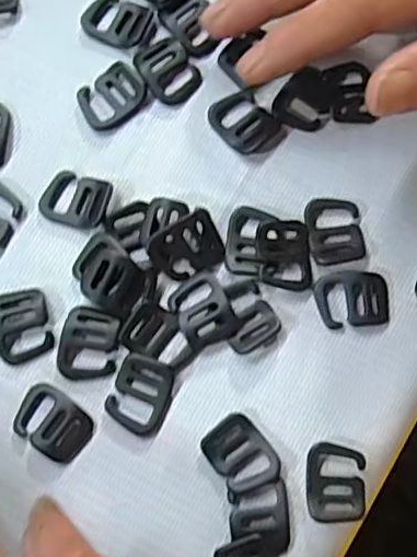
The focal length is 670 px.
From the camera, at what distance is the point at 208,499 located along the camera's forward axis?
202mm

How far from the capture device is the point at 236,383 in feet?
0.690

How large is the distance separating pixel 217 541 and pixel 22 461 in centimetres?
6.5

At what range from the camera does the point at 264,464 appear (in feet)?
0.660

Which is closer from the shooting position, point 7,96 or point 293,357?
point 293,357

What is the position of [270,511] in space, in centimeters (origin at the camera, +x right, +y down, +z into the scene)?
(1.9, 7.0, 19.7)

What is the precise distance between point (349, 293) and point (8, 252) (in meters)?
0.113

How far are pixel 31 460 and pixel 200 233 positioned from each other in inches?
3.49

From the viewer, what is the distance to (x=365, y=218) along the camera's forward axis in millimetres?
222

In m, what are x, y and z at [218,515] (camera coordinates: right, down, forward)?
(0.003, 0.073, 0.200)

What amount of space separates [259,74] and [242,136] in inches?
0.92

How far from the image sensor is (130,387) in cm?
21.1

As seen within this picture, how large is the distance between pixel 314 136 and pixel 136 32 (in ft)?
0.244

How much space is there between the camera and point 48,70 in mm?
242

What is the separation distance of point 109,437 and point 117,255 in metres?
0.057

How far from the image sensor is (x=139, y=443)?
0.207m

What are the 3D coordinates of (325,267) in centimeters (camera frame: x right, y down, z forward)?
(3.8, -0.3, 21.5)

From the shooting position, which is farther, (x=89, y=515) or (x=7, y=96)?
(x=7, y=96)

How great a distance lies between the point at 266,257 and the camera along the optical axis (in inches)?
8.48

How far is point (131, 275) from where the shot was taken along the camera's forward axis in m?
0.215
